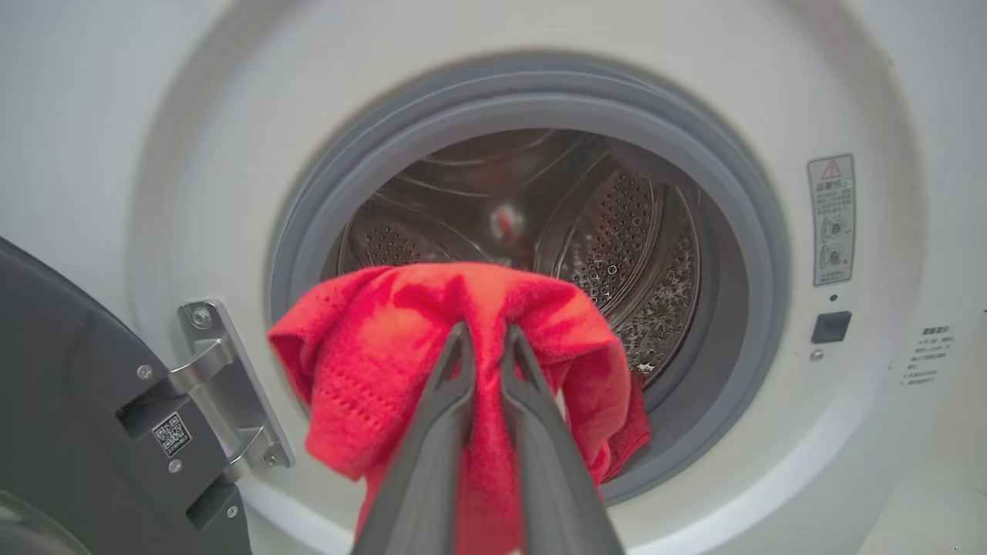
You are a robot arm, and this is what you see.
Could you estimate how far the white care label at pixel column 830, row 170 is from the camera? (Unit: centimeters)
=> 18.0
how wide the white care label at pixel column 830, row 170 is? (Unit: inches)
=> 0.9
